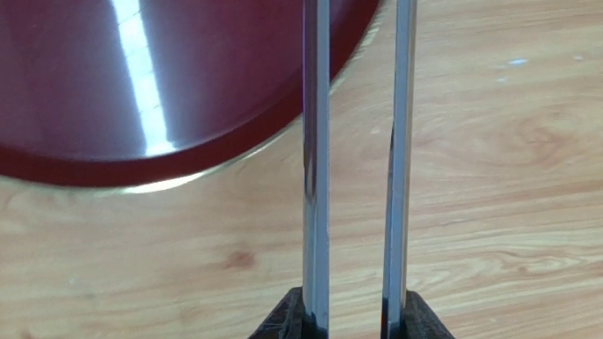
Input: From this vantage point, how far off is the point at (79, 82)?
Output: About 0.305 meters.
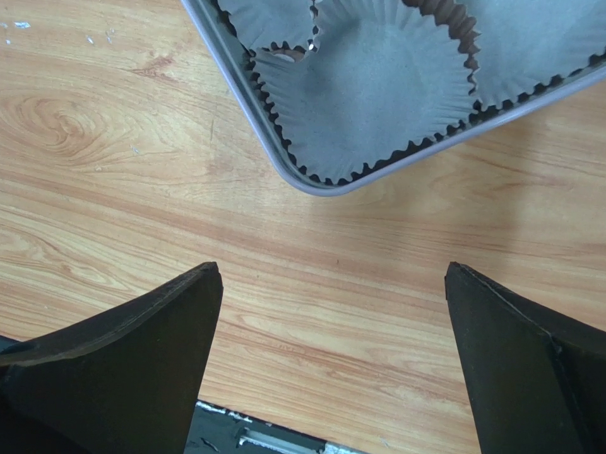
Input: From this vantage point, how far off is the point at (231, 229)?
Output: About 0.218 meters.
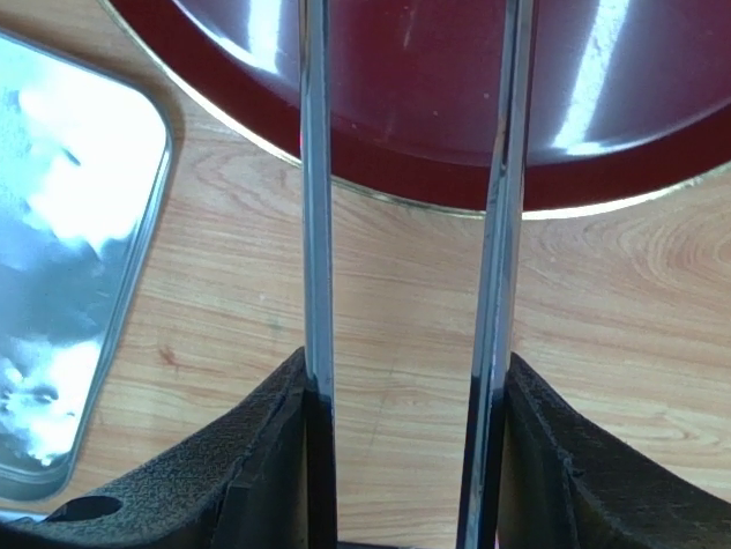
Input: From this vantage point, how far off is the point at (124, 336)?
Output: About 0.299 meters.
